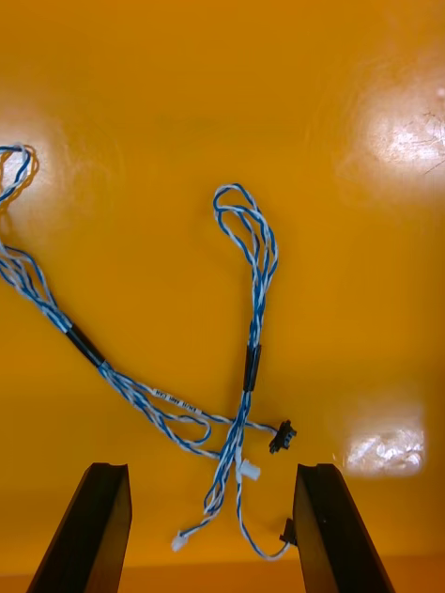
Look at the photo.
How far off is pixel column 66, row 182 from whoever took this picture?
13.8 centimetres

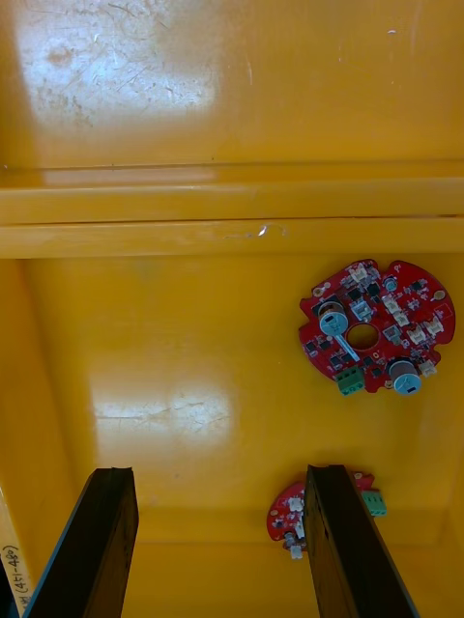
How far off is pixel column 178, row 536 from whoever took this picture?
32.2 centimetres

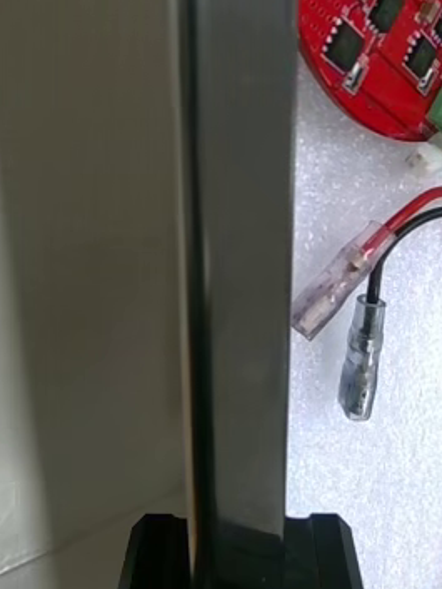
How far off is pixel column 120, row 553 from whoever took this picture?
12.6 centimetres

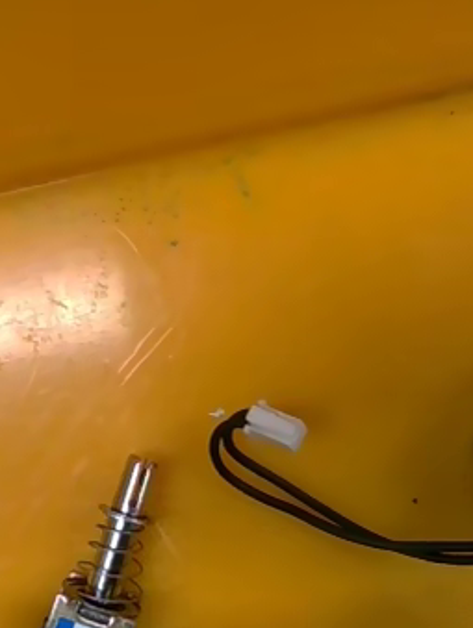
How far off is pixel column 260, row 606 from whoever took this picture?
12.5 centimetres

